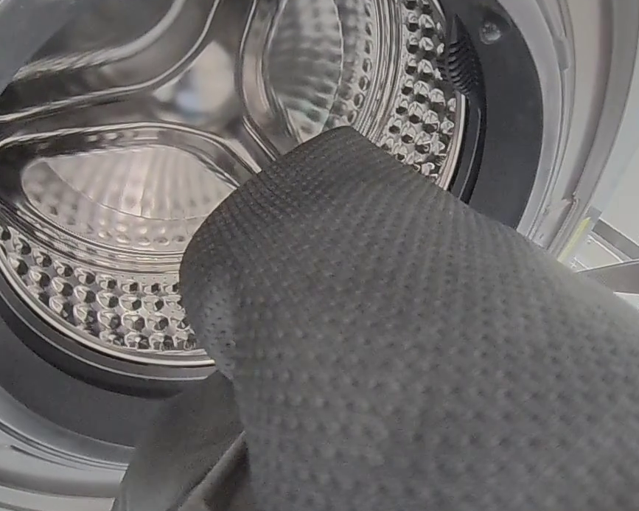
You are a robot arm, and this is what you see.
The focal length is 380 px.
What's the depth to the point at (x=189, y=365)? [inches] The camera is 11.2 in from the point at (x=189, y=365).
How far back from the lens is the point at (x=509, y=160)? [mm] It's 209 mm away.
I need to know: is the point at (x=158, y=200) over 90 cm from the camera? no
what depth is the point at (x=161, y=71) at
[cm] It's about 31.5 cm away.
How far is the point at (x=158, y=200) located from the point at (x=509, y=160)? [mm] Straight line: 361 mm.
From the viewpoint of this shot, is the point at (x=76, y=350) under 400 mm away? yes
